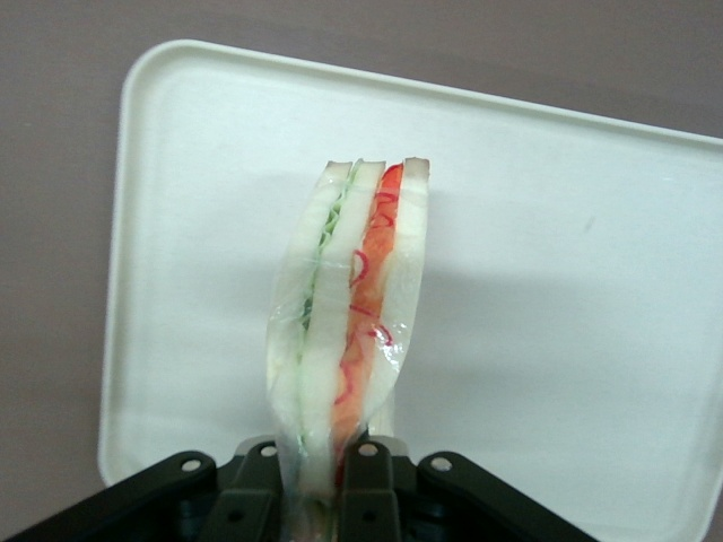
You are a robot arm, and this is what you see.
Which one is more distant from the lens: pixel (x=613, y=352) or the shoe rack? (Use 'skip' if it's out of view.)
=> skip
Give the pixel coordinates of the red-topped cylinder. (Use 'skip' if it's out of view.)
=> skip
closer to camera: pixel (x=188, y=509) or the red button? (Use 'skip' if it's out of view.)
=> skip
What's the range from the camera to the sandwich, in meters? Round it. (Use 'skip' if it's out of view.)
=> I'd say 0.13 m.
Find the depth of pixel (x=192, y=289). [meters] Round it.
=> I'd estimate 0.25 m.
